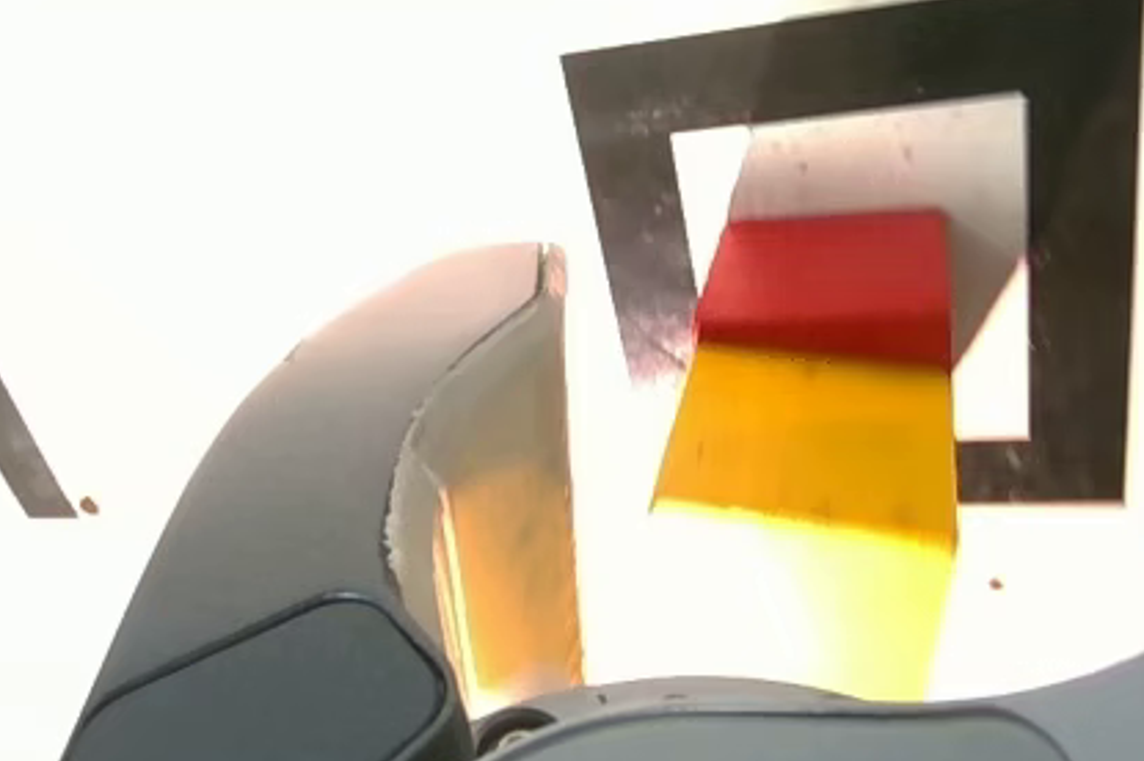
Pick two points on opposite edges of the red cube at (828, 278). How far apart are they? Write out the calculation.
True size ≈ 4.2 cm
Endpoints: (712, 265), (953, 292)
Size in pixels = √((953 - 712)² + (292 - 265)²) = 243 px
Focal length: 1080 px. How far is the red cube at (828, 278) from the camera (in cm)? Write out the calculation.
Depth = focal length · true size / size in pixels = 1080 · 4.2 / 243 = 18.7 cm
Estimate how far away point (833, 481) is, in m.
0.14
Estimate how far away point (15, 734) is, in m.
0.38
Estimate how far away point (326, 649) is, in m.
0.07
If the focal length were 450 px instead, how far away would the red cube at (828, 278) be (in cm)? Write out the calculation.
Depth = focal length · true size / size in pixels = 450 · 4.2 / 243 = 7.8 cm
